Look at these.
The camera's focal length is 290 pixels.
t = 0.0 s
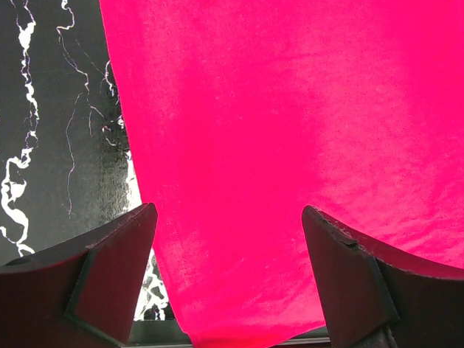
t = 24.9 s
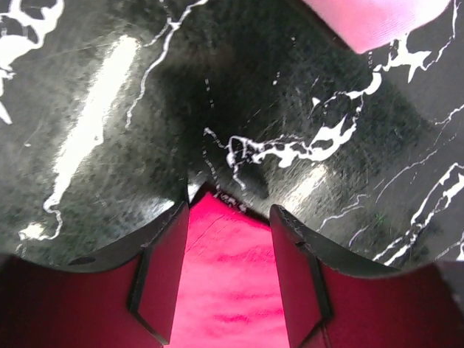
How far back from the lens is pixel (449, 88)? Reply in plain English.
About 14.1 centimetres.
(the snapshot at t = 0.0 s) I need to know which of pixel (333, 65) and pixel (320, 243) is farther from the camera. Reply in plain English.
It's pixel (333, 65).
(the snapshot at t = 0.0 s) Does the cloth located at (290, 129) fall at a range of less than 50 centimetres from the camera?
yes
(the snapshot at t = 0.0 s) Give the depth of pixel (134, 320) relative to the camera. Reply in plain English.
Approximately 31.2 centimetres.
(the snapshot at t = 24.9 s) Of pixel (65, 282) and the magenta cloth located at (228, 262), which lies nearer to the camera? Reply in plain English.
Pretty sure it's pixel (65, 282).
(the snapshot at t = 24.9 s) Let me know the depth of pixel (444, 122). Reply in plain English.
It's 15.0 centimetres away.
